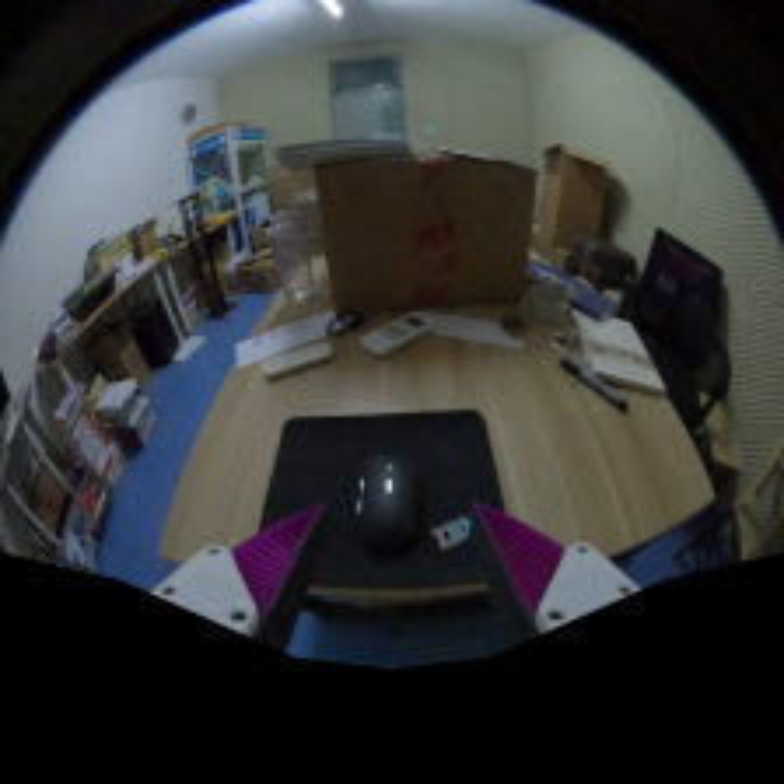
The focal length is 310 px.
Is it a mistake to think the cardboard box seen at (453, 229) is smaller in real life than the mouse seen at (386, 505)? yes
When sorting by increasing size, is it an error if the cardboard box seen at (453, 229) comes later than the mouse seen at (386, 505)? no
